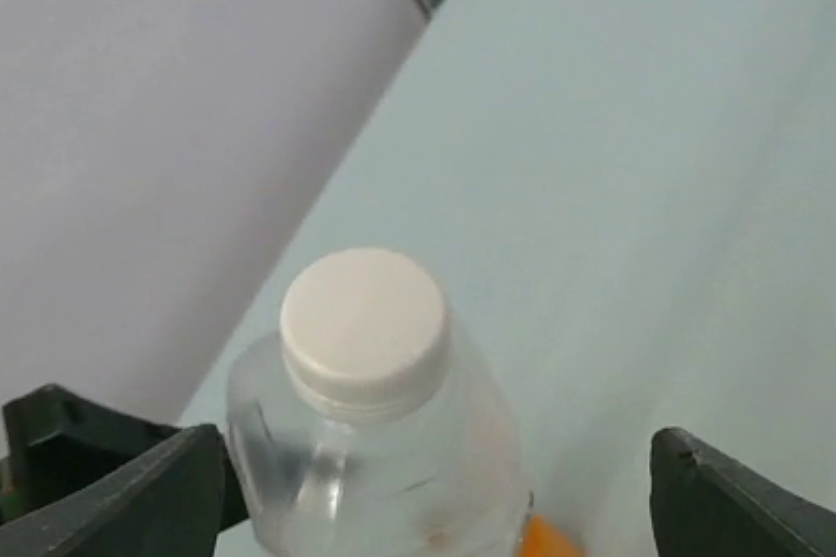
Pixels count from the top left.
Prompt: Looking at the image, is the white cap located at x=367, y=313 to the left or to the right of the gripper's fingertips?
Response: Left

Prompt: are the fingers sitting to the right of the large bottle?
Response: Yes

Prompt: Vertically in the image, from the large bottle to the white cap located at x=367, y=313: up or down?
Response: Up

